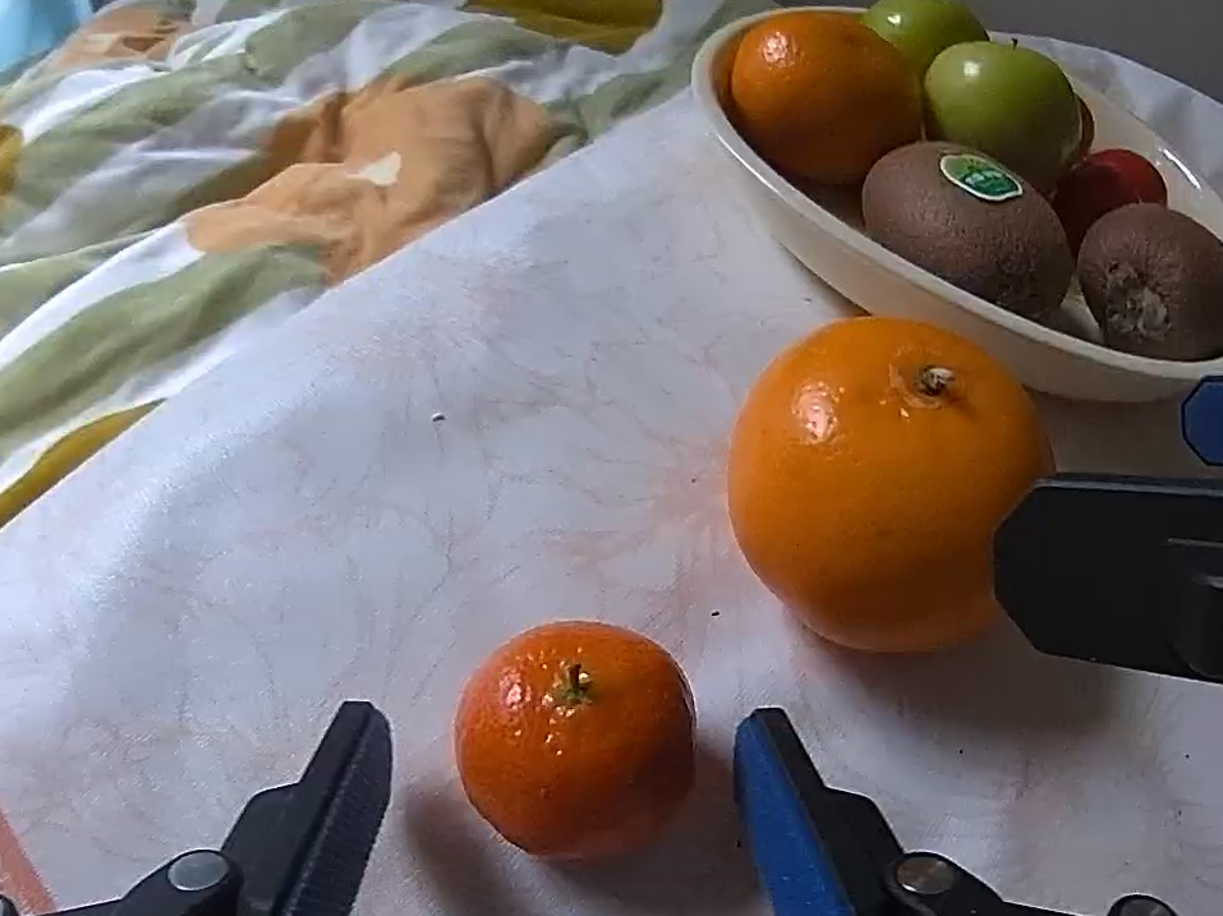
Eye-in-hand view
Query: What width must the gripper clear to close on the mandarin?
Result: roughly 3.5cm
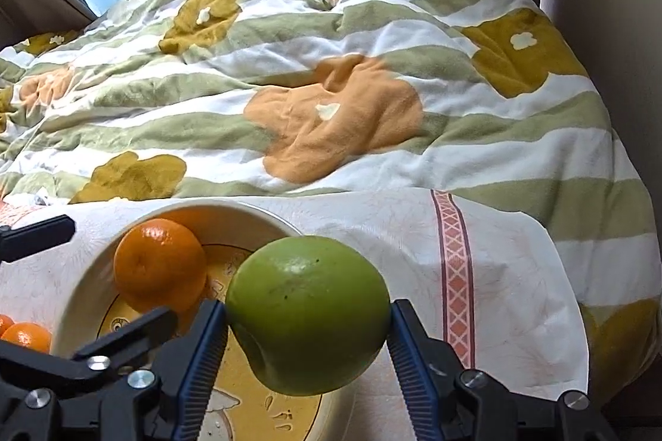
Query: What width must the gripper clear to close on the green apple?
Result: roughly 5.0cm
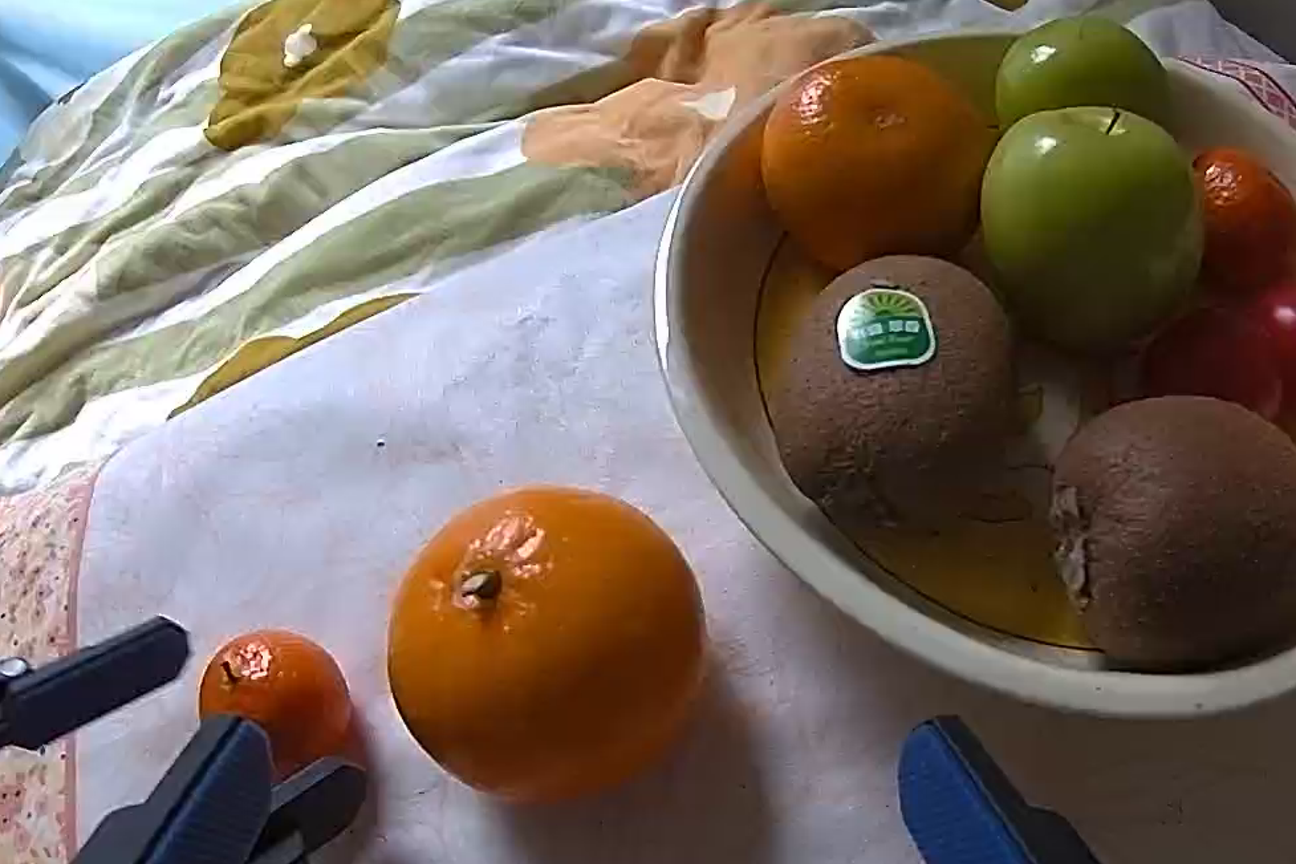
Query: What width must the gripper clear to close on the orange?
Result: roughly 5.7cm
